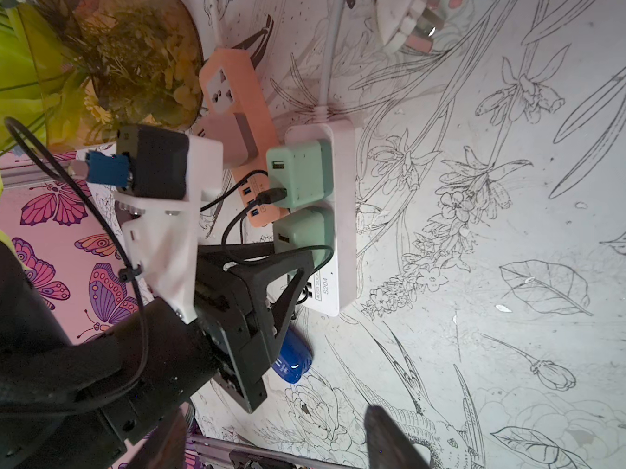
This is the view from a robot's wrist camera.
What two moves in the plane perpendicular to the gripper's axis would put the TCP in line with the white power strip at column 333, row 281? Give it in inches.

2.0in to the right; 2.3in down

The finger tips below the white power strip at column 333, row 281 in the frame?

yes

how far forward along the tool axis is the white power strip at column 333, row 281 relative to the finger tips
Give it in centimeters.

17.1cm

